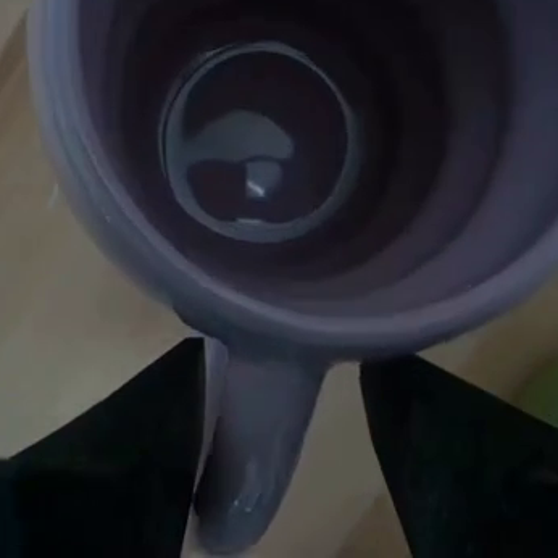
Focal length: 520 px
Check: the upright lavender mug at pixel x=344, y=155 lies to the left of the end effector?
No
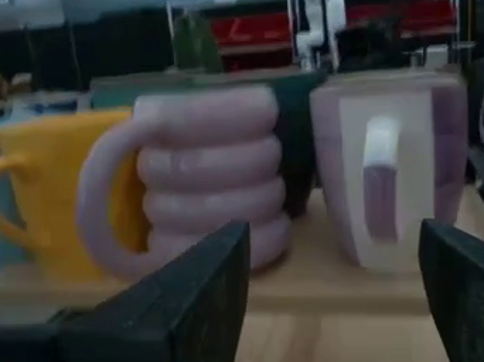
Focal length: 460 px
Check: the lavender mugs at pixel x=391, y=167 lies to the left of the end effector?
No
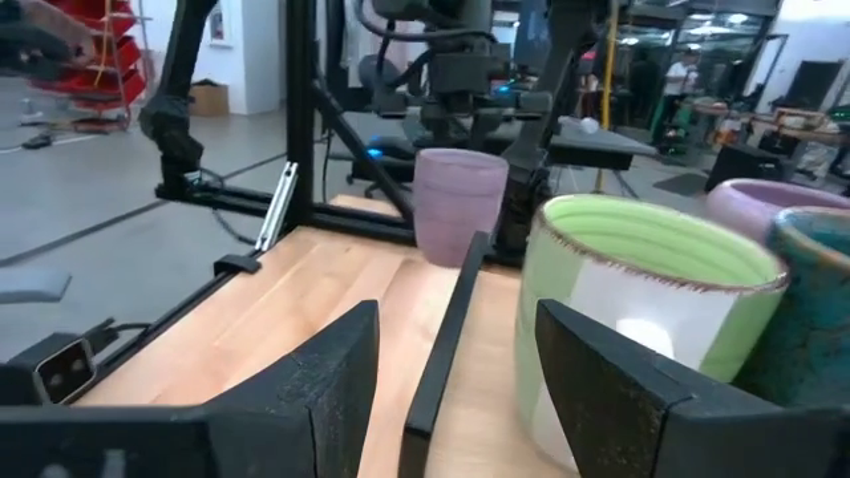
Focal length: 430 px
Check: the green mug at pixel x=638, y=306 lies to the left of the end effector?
No
